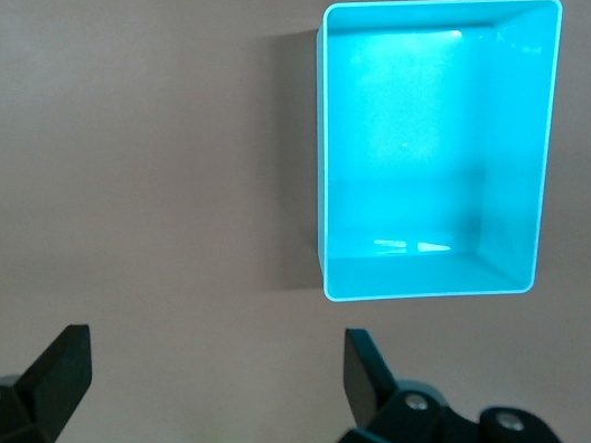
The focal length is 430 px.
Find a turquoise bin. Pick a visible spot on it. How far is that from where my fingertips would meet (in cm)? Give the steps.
Where the fingertips would meet: pixel (221, 336), depth ≈ 16.4 cm
Turquoise bin: pixel (434, 90), depth ≈ 53.9 cm
Forward = object depth - fingertip depth = 53.9 - 16.4 = 37.5 cm
Right of the fingertips ≈ 24.1 cm
Down from the fingertips ≈ -17.0 cm
Straight-line distance = √(forward² + right² + down²) = √(37.5² + 24.1² + (-17.0)²) = 47.7 cm
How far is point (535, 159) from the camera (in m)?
0.484
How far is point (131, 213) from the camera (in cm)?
56.7
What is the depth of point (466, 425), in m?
0.103
